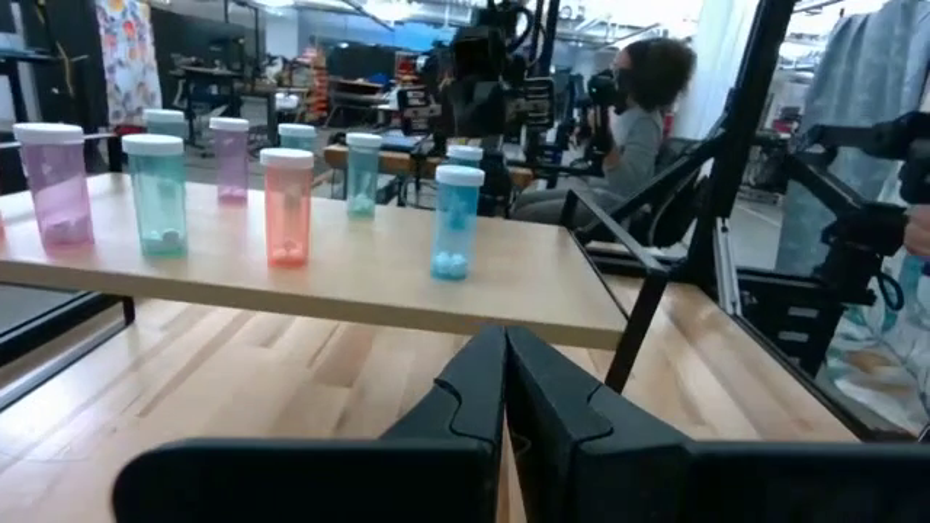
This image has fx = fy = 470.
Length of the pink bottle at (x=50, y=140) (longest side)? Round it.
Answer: About 0.06 meters.
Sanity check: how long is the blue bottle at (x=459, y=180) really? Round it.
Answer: About 0.06 meters.
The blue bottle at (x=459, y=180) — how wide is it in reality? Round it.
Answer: About 0.02 meters.
